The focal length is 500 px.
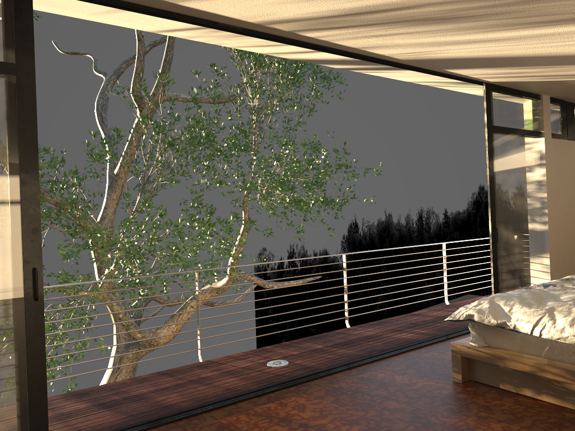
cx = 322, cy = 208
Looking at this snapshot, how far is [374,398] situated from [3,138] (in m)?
2.61

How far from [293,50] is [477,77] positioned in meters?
1.87

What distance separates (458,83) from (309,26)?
2.59m

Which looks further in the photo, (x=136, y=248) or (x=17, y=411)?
(x=136, y=248)

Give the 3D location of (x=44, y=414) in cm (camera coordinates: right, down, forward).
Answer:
(-144, 107, 256)

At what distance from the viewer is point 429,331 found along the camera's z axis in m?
4.85

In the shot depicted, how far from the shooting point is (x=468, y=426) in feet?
9.07

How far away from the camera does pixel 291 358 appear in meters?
4.15

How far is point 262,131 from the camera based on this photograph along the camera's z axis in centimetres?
844

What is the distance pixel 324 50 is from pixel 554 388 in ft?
9.33

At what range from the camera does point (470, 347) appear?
3.38 metres

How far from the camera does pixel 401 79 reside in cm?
534

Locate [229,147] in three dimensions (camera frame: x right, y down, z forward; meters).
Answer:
(-1.47, -0.96, 7.93)

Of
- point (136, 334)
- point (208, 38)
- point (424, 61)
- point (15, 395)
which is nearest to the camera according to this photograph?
point (15, 395)

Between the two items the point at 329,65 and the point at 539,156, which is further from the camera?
the point at 539,156

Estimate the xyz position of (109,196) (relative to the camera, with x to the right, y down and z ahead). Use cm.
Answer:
(-498, -27, 1159)

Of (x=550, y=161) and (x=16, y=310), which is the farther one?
(x=550, y=161)

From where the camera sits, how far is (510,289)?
17.2 feet

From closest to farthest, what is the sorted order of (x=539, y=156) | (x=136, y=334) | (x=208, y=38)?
1. (x=208, y=38)
2. (x=539, y=156)
3. (x=136, y=334)

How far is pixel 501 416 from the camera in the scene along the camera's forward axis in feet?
9.44

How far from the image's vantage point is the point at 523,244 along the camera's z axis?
214 inches

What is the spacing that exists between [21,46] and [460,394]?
10.7 feet

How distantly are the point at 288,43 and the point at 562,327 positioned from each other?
265cm
